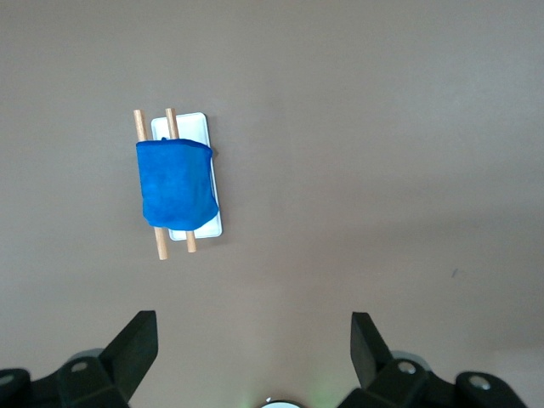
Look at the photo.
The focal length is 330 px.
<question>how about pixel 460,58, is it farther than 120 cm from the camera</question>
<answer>no</answer>
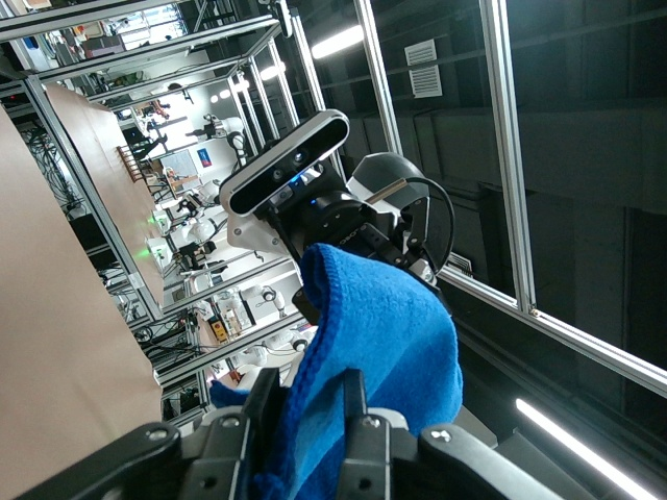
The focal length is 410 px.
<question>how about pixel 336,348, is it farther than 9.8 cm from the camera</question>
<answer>yes</answer>
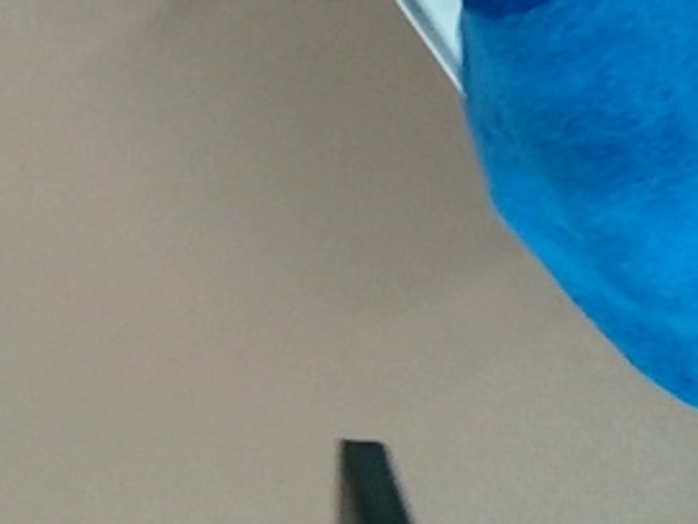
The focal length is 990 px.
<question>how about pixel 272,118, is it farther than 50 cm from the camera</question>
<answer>no</answer>
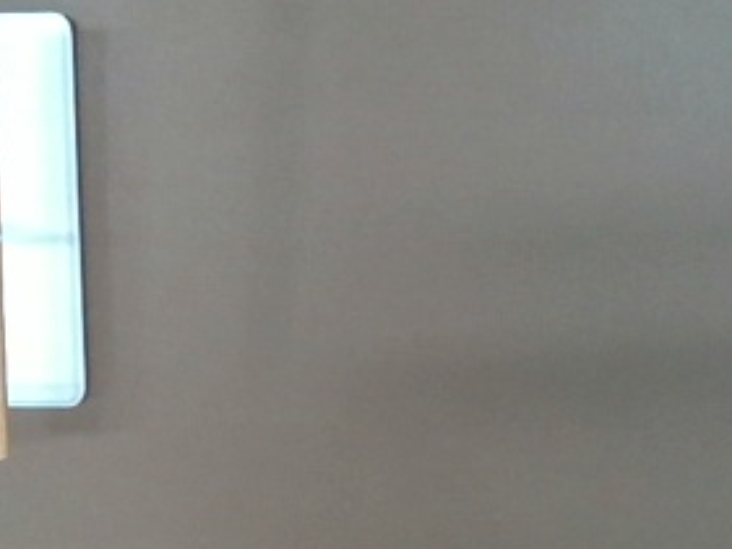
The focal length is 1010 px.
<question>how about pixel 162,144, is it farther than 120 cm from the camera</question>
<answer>no</answer>
